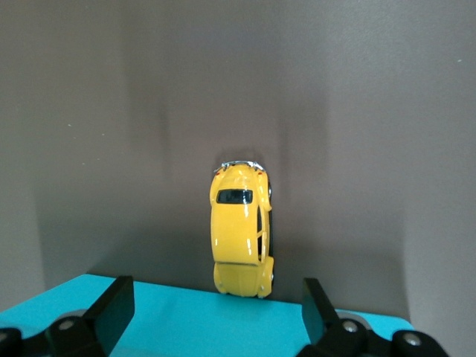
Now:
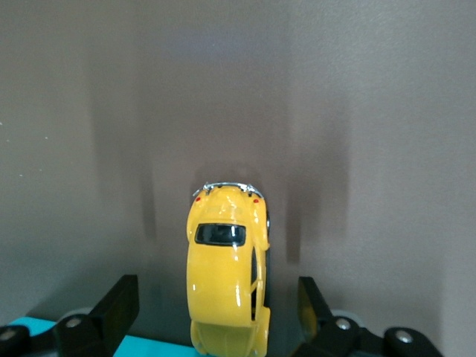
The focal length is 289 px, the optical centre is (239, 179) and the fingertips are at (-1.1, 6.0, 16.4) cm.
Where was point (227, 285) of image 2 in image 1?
[240, 232]
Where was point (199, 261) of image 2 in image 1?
[219, 215]
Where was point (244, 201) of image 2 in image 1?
[251, 174]
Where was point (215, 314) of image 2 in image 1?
[231, 252]
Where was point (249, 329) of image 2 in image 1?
[257, 269]
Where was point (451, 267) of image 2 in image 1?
[409, 220]
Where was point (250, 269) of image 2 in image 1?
[256, 220]
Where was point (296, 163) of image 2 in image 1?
[289, 145]
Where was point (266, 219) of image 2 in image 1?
[268, 188]
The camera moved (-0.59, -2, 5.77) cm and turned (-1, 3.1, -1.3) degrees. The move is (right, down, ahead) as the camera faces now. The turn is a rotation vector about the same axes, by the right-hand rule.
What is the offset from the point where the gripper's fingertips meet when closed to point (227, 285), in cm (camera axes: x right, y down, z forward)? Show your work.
In image 1: (240, 232)
Lens distortion: small
Without the rotation = (240, 232) rotated by (1, -3.1, 1.3) degrees = (223, 227)
Parallax in y = 227 - 285 = -58 px
Pixels from centre = 227 - 179 = 48 px
Depth = (focal length * move down - pixels from centre * move ahead) / parallax = (289 * (-2) - 48 * 5.77) / (-58) = (-578 - 276.96) / (-58) = -854.96 / (-58) = 14.7 cm
Right of the camera = (x - centre x) * depth / focal length = (227 - 239) * 14.7 / 289 = -0.6 cm
Down from the camera = (y - centre y) * depth / focal length = (285 - 179) * 14.7 / 289 = 5.4 cm
Offset = (right, down, depth) - fingertips = (-0.6, 5.4, 14.7) - (-1.1, 6.0, 16.4) = (0.5, -0.6, -1.7) cm
Would the fingertips close on that exact spot? yes
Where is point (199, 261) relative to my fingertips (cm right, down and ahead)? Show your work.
In image 1: (219, 215)
Lens distortion: small
Without the rotation = (219, 215) rotated by (1, -3.1, 1.3) degrees = (203, 209)
Parallax in y = 209 - 261 = -52 px
Pixels from centre = 209 - 179 = 30 px
Depth = (focal length * move down - pixels from centre * move ahead) / parallax = (289 * (-2) - 30 * 5.77) / (-52) = (-578 - 173.1) / (-52) = -751.1 / (-52) = 14.4 cm
Right of the camera = (x - centre x) * depth / focal length = (199 - 239) * 14.4 / 289 = -2.0 cm
Down from the camera = (y - centre y) * depth / focal length = (261 - 179) * 14.4 / 289 = 4.1 cm
Offset = (right, down, depth) - fingertips = (-2.0, 4.1, 14.4) - (-1.1, 6.0, 16.4) = (-0.9, -1.9, -2.0) cm
Would the fingertips close on that exact spot? no
